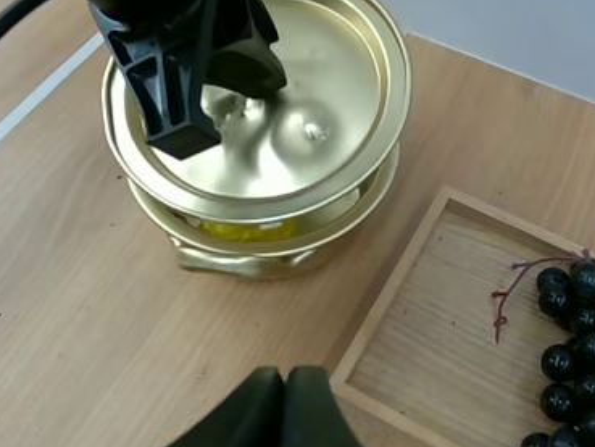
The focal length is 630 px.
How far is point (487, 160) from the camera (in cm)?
46.6
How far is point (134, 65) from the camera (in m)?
0.23
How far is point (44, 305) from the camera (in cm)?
39.6
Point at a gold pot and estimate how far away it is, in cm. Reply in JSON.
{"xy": [263, 205], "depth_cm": 31.8}
